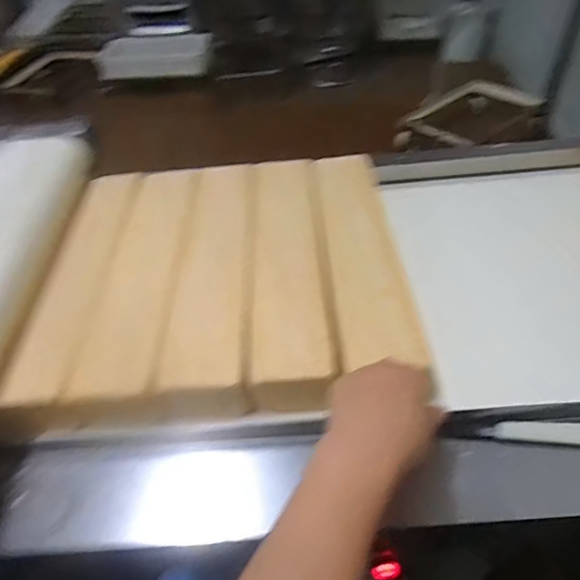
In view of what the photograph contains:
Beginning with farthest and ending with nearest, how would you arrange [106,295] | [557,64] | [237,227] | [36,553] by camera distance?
[557,64], [237,227], [106,295], [36,553]

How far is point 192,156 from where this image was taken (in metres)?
2.304

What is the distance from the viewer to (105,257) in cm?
53.4

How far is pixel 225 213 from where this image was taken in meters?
0.591

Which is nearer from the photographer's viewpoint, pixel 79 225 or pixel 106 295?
pixel 106 295

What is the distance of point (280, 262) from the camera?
524 millimetres

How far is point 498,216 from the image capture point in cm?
75.0

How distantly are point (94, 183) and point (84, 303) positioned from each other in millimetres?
223

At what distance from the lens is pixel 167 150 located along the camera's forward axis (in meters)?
2.247

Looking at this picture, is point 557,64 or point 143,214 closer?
point 143,214

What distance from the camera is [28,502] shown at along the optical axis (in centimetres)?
40.0

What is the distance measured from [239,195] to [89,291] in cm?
22.2

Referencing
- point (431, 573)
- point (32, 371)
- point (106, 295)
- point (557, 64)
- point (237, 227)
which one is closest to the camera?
point (32, 371)

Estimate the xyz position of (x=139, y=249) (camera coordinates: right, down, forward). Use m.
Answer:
(-0.172, -0.046, 0.548)

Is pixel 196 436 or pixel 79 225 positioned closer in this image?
pixel 196 436

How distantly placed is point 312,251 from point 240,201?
0.132 meters

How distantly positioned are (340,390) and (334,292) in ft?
0.518

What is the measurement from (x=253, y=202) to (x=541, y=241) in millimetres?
439

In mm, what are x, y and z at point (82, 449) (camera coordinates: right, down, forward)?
(-186, 143, 430)

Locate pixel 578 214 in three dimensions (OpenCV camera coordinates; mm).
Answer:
(385, -101, 642)

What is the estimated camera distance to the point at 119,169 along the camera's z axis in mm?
2150

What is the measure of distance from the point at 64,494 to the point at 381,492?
0.278m

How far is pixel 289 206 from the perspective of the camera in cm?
59.2
